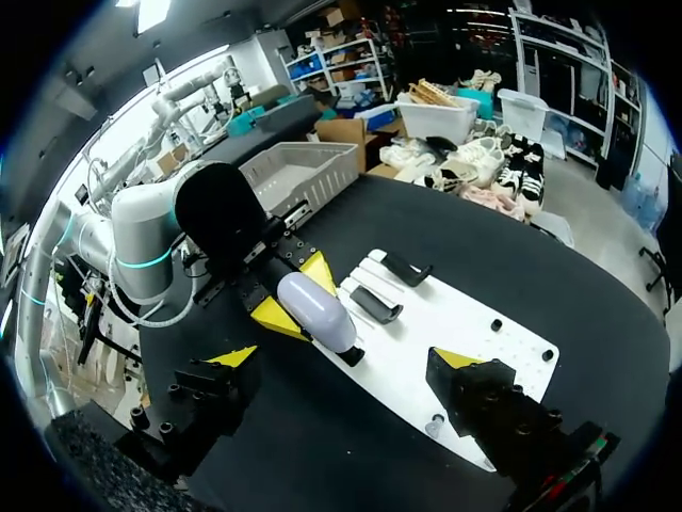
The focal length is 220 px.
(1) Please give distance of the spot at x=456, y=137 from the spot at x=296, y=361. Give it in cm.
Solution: 116.0
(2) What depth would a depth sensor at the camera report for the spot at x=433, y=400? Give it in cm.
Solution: 18.8
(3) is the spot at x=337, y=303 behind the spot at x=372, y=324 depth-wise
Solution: no
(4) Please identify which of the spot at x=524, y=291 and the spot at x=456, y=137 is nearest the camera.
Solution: spot at x=524, y=291
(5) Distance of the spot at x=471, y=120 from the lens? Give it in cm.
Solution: 82.1
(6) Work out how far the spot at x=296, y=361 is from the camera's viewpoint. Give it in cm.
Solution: 26.4
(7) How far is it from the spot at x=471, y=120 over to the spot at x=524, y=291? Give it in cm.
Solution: 105.6
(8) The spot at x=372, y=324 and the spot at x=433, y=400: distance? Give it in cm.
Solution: 11.4
